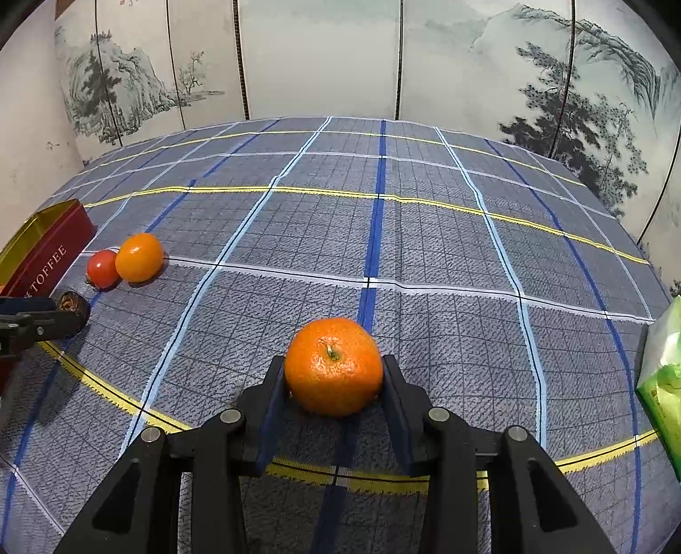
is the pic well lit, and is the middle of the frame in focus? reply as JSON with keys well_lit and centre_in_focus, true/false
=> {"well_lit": true, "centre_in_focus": true}
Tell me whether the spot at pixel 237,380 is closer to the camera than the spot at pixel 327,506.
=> No
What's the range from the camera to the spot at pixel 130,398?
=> About 10.4 cm from the camera.
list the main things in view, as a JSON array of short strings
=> ["citrus fruit", "two small round fruits", "gripper jaws", "checked cloth", "painted folding screen", "toffee box", "shiny bag"]
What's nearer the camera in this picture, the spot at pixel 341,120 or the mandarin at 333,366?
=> Going with the mandarin at 333,366.
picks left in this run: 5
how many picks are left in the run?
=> There are 5 picks left.
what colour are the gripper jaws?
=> black
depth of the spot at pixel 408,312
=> 14.7 cm, roughly.
